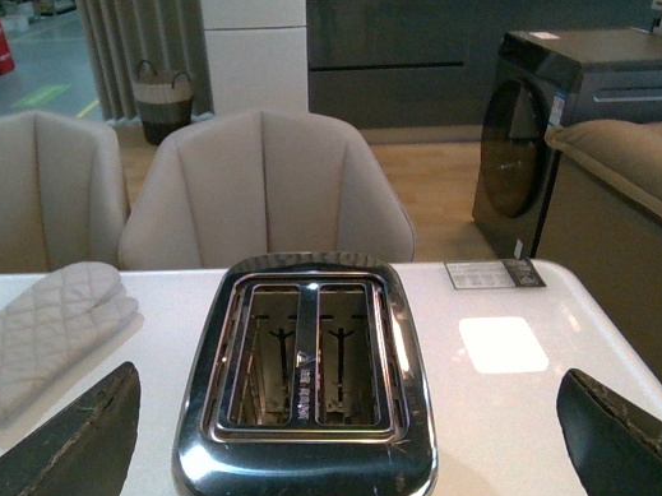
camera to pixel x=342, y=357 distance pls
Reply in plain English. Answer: Maybe 44.8 cm.
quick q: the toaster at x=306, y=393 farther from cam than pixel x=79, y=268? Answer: no
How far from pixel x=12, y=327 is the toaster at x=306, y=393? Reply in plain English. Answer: approx 47.2 cm
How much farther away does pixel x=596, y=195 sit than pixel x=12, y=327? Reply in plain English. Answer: by 90.7 cm
